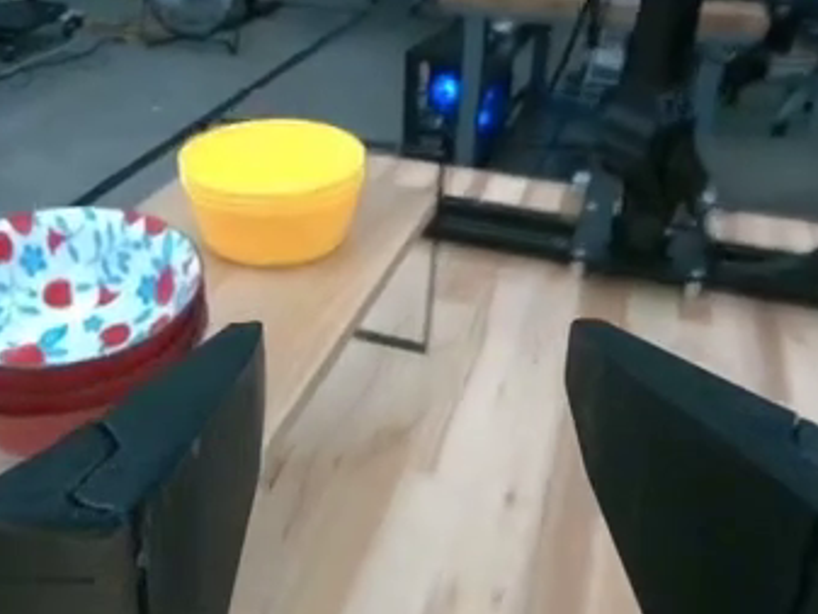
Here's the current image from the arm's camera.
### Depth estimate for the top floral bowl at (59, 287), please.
38.1 centimeters

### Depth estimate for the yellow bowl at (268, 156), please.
53.1 centimeters

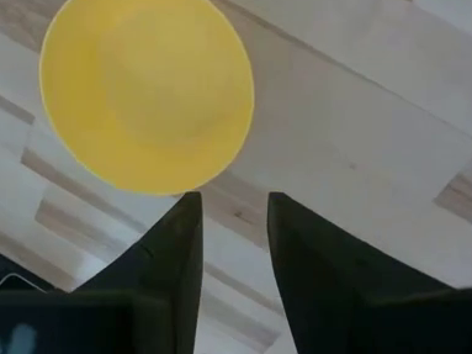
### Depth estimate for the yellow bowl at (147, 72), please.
23.9 centimeters

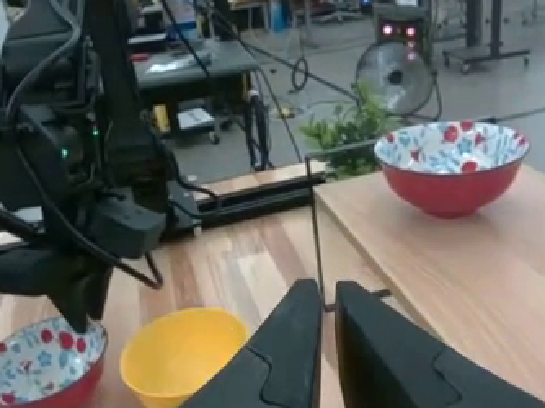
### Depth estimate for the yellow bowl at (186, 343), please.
51.7 centimeters

